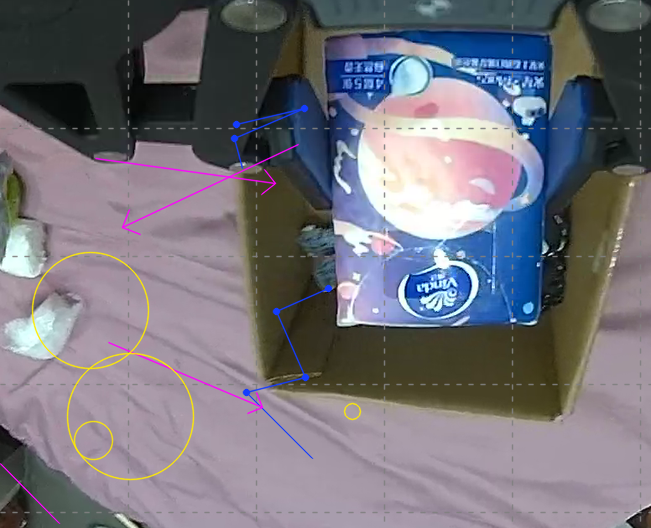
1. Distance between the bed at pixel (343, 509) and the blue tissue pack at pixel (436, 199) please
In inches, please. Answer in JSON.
{"estimate_in": 17.2}
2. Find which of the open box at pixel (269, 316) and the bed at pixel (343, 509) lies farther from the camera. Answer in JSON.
{"estimate": "bed"}
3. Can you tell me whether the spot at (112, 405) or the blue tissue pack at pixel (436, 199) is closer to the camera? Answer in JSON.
{"estimate": "blue tissue pack at pixel (436, 199)"}
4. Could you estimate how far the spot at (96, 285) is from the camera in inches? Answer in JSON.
{"estimate_in": 17.7}
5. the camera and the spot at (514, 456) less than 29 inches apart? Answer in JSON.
{"estimate": true}
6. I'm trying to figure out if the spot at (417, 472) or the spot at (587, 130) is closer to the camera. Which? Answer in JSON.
{"estimate": "spot at (587, 130)"}
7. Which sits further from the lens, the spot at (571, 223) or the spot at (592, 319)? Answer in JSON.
{"estimate": "spot at (571, 223)"}
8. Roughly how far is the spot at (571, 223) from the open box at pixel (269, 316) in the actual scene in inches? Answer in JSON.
{"estimate_in": 6.2}
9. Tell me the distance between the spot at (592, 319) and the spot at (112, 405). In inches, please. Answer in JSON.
{"estimate_in": 16.9}
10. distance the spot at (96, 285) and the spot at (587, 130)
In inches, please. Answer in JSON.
{"estimate_in": 16.4}
